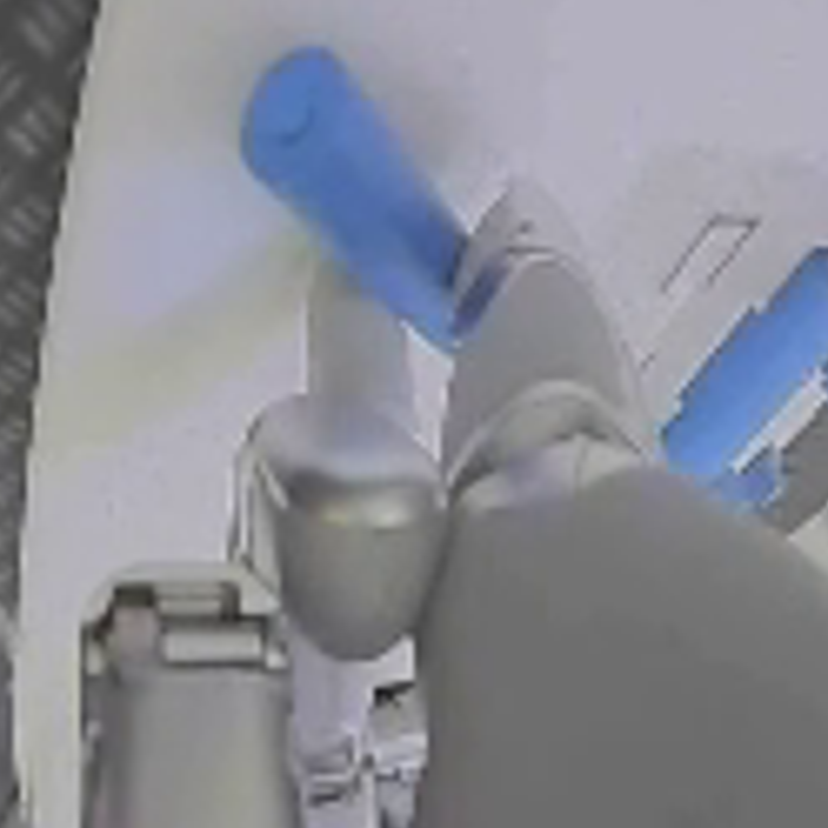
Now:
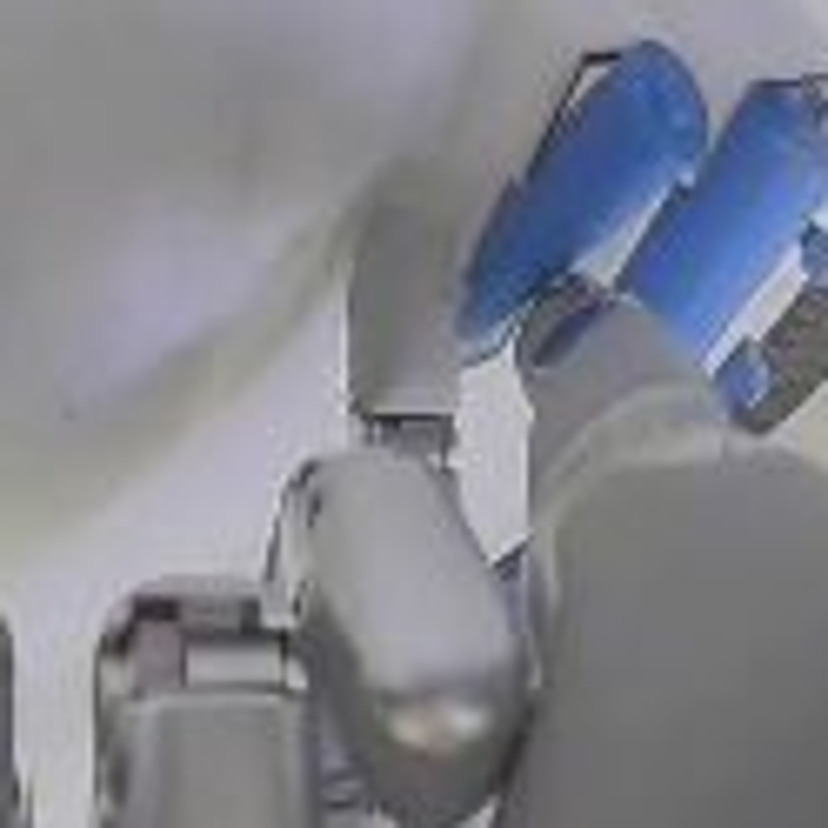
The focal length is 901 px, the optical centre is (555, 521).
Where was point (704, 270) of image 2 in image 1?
[748, 384]
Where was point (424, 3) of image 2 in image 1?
[620, 174]
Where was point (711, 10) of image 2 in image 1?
[786, 192]
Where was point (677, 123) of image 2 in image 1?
[765, 273]
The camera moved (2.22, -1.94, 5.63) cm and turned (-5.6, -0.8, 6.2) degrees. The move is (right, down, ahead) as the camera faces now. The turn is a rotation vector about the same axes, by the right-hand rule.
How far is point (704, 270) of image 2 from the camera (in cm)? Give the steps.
In image 1: (748, 384)
Lens distortion: too large to triangulate
Estimated depth ≈ 14.5 cm
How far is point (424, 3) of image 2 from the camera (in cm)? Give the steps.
In image 1: (620, 174)
Lens distortion: too large to triangulate
Estimated depth ≈ 9.4 cm
